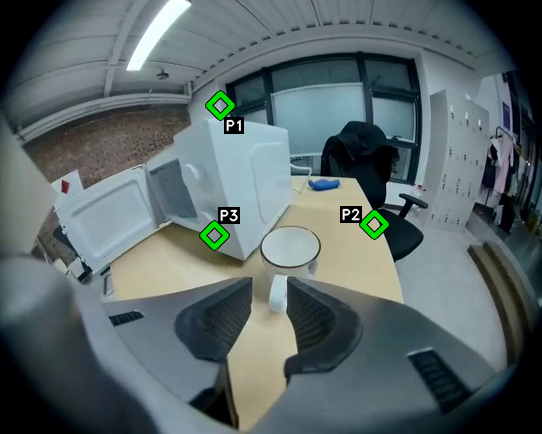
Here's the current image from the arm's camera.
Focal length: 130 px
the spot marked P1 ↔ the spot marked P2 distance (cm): 326.1
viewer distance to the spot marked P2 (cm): 30.0
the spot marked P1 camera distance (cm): 211.8
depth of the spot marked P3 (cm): 23.2
